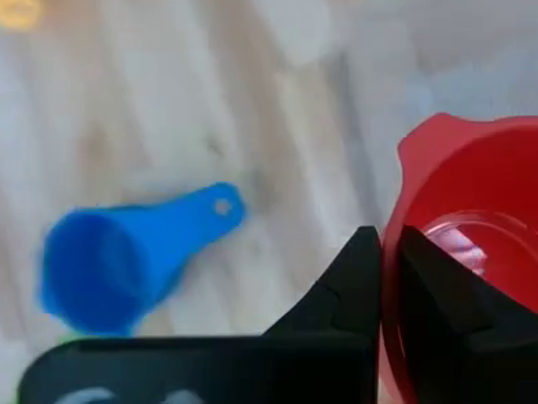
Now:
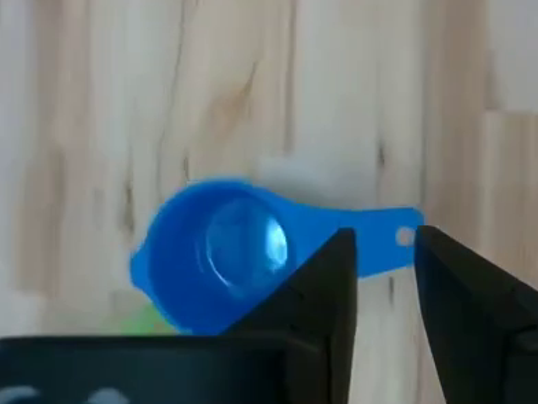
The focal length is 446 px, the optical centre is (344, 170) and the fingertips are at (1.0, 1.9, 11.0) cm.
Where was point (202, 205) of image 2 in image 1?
[74, 234]
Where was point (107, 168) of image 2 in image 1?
[26, 228]
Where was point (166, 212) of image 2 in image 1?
[48, 249]
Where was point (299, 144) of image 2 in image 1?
[151, 158]
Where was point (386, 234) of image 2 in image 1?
[207, 208]
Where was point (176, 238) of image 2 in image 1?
[71, 265]
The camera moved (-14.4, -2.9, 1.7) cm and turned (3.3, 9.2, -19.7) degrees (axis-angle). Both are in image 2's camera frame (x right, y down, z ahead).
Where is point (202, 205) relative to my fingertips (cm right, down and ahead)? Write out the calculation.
In image 1: (74, 234)
Lens distortion: small
Without the rotation = (74, 234) rotated by (-3.3, -9.2, 19.7) degrees = (-47, 149)
Shift in x = -47 - 202 = -249 px
Pixels from centre = -47 - 344 = -391 px
Depth = (focal length * move right - pixels from centre * move ahead) / shift = (446 * (-14.4) - (-391) * 1.7) / (-249) = (-6422.4 - (-664.7)) / (-249) = -5757.7 / (-249) = 23.1 cm
Right of the camera = (x - centre x) * depth / focal length = (202 - 344) * 23.1 / 446 = -7.4 cm
Down from the camera = (y - centre y) * depth / focal length = (205 - 170) * 23.1 / 446 = 1.8 cm
Offset = (right, down, depth) - fingertips = (-7.4, 1.8, 23.1) - (1.0, 1.9, 11.0) = (-8.4, -0.1, 12.1) cm
Between the fingers? no
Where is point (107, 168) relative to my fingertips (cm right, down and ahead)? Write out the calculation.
In image 1: (26, 228)
Lens distortion: small
Without the rotation = (26, 228) rotated by (-3.3, -9.2, 19.7) degrees = (-103, 123)
Shift in x = -103 - 107 = -210 px
Pixels from centre = -103 - 344 = -447 px
Depth = (focal length * move right - pixels from centre * move ahead) / shift = (446 * (-14.4) - (-447) * 1.7) / (-210) = (-6422.4 - (-759.9)) / (-210) = -5662.5 / (-210) = 27.0 cm
Right of the camera = (x - centre x) * depth / focal length = (107 - 344) * 27.0 / 446 = -14.3 cm
Down from the camera = (y - centre y) * depth / focal length = (168 - 170) * 27.0 / 446 = -0.1 cm
Offset = (right, down, depth) - fingertips = (-14.3, -0.1, 27.0) - (1.0, 1.9, 11.0) = (-15.3, -2.0, 16.0) cm
Between the fingers? no
